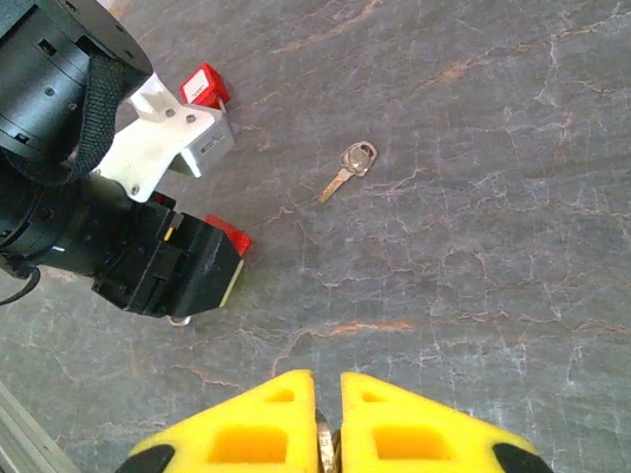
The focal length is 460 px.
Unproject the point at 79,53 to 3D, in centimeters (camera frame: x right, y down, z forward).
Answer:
(-9.0, -7.0, 17.6)

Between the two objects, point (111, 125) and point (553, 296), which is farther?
point (553, 296)

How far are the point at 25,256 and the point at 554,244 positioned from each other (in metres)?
0.264

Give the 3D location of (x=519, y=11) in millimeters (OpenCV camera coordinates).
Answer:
(131, -144, 284)

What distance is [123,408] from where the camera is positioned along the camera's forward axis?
14.48 inches

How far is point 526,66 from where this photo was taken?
26.9cm

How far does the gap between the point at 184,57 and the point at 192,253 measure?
314 millimetres

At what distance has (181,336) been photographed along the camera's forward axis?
35.9 centimetres

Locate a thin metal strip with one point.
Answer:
(327,461)

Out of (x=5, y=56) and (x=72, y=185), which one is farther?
(x=72, y=185)

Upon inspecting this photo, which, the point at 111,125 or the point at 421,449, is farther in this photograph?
the point at 111,125

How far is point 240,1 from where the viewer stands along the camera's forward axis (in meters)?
0.481

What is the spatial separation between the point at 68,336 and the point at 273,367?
0.252 metres

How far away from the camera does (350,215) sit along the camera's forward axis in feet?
1.003

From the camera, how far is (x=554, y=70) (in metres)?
0.258

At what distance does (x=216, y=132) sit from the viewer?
0.287 meters

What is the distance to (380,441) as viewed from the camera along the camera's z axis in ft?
0.225

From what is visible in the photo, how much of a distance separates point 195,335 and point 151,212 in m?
0.122
